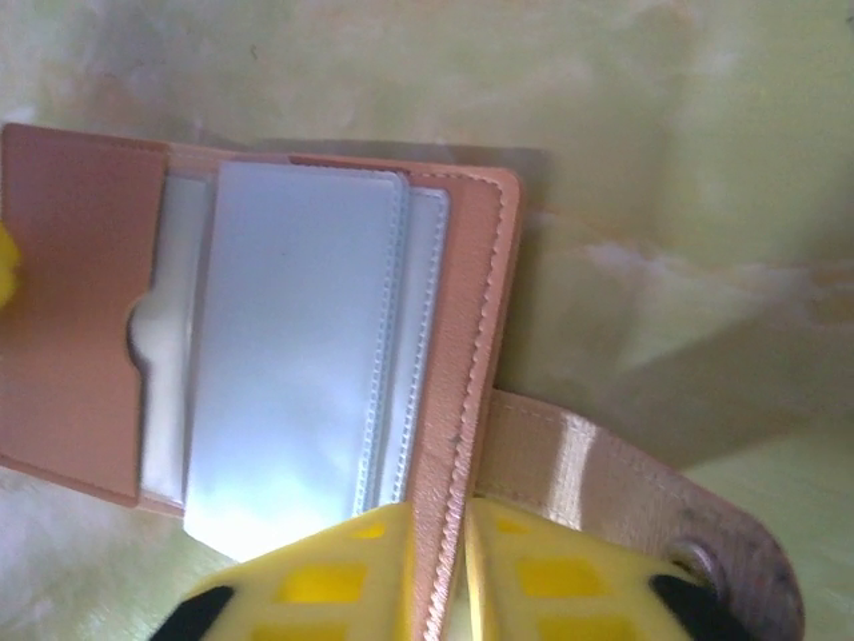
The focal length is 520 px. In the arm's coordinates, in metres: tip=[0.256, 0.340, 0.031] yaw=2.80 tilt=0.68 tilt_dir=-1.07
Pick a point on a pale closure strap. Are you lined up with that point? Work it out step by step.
Pale closure strap: at (550, 461)
Where the gripper would land if lowered straight down: (468, 506)
Offset right in the image ~ 0.016 m
Offset up in the image ~ 0.010 m
Image right, in the arm's axes = (cos(yaw), sin(yaw)) = (cos(2.80), sin(2.80)) = (-0.942, 0.335)
Image up, in the arm's axes = (-sin(yaw), cos(yaw)) = (-0.335, -0.942)
Move = offset right * image right + offset up * image up = 0.016 * (-0.942, 0.335) + 0.010 * (-0.335, -0.942) = (-0.018, -0.004) m
Target = tip + move = (0.256, 0.340) + (-0.018, -0.004) = (0.238, 0.336) m
Distance to move = sqrt((-0.018)**2 + (-0.004)**2) = 0.018 m
Lined up (within 0.02 m)? 0.018 < 0.02, so yes
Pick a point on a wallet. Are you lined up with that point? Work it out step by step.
Wallet: at (250, 341)
Where the gripper would land if lowered straight down: (468, 506)
Offset right in the image ~ -0.052 m
Offset up in the image ~ 0.032 m
Image right, in the arm's axes = (cos(yaw), sin(yaw)) = (cos(2.80), sin(2.80)) = (-0.942, 0.335)
Image up, in the arm's axes = (-sin(yaw), cos(yaw)) = (-0.335, -0.942)
Move = offset right * image right + offset up * image up = -0.052 * (-0.942, 0.335) + 0.032 * (-0.335, -0.942) = (0.038, -0.048) m
Target = tip + move = (0.256, 0.340) + (0.038, -0.048) = (0.294, 0.292) m
Distance to move = sqrt(0.038**2 + (-0.048)**2) = 0.061 m
Lined up (within 0.02 m)? 0.061 >= 0.02, so no
